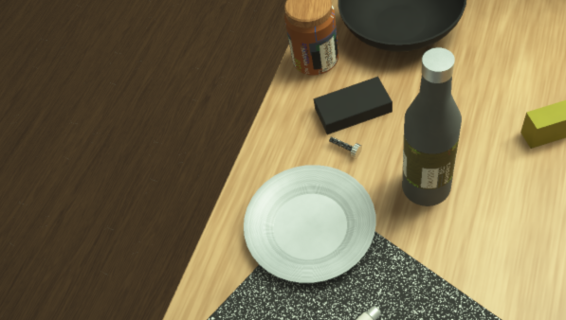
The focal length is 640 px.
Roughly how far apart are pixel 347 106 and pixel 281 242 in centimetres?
21.0

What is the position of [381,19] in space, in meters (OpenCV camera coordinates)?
(0.148, -0.211, 0.959)

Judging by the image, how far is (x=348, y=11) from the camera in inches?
37.24

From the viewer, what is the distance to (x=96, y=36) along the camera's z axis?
2.02m

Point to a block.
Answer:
[549, 123]

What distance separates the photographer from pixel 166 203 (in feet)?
5.35

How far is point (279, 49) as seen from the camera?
1873 millimetres

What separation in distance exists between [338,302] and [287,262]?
2.99 inches

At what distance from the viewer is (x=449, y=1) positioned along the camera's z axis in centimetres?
93.5

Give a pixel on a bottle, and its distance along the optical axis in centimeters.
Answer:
[431, 133], 66.0 centimeters

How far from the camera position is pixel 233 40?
6.300 feet

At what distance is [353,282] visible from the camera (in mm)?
736

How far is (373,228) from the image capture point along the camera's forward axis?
2.465 ft

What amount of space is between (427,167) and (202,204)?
981mm

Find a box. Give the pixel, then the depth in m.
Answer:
[353,105], 0.852 m

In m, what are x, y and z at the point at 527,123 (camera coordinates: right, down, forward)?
(0.303, -0.045, 0.791)
